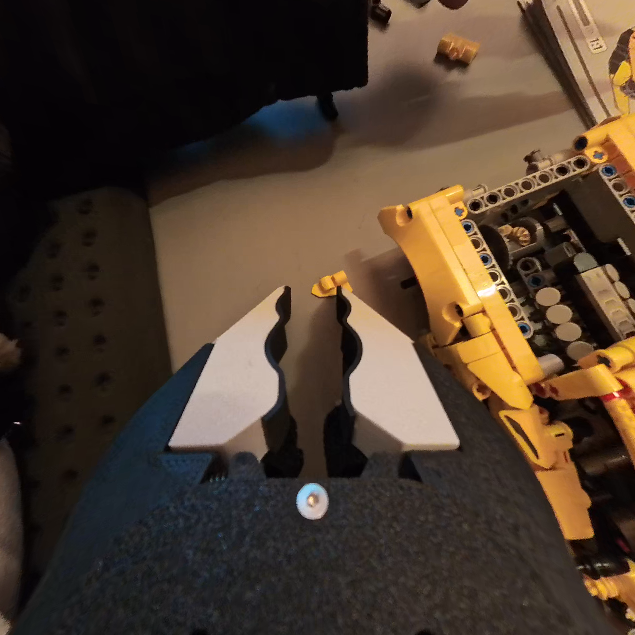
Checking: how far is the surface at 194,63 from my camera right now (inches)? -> 5.1 inches
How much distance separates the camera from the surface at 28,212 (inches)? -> 6.2 inches
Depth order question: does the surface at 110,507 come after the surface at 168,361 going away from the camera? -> nope
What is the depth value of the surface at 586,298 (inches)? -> 4.3 inches
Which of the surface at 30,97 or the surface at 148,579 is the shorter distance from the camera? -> the surface at 148,579
